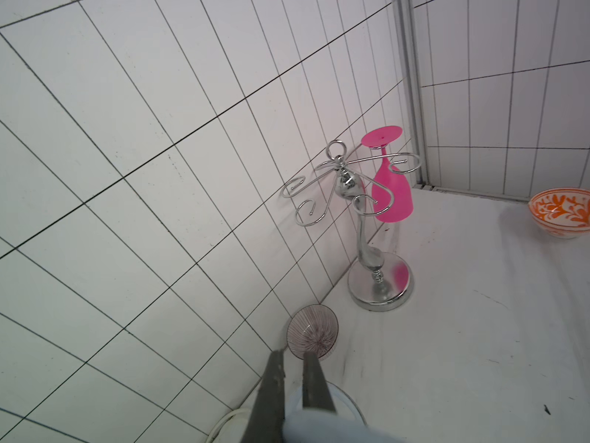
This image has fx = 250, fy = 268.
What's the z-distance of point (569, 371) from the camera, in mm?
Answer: The distance between the lens and point (569, 371) is 361 mm.
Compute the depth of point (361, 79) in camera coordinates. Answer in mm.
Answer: Along the camera's viewing axis, point (361, 79) is 563 mm out.
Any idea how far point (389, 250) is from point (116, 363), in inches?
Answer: Between point (389, 250) and point (116, 363), the distance is 23.2 in.
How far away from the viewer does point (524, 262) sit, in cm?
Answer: Point (524, 262) sits 49.5 cm from the camera.
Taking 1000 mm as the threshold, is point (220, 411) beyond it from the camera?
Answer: no
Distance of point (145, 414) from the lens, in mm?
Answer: The camera is separated from point (145, 414) by 399 mm.
